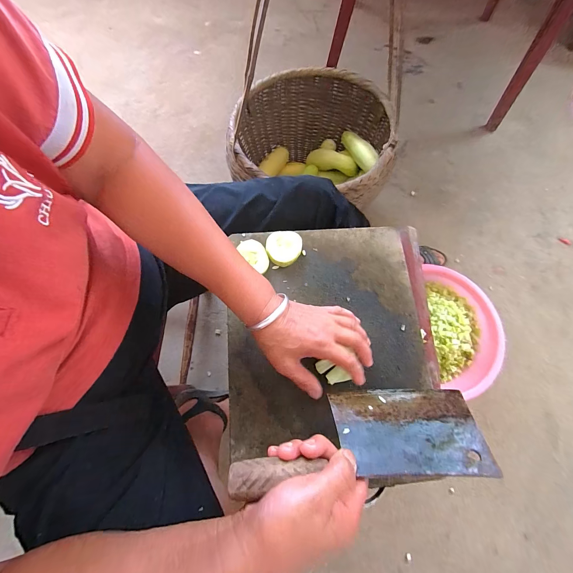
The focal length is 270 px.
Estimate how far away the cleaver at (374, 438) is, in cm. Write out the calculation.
Opposite edges: (228, 472), (490, 448)
True size ~ 26.8 cm
Size in the image = sqrt((490 - 228)**2 + (472 - 448)**2) = 263 px
Distance = focal length * true size / size in the image = 270 * 26.8 / 263 = 27.5 cm
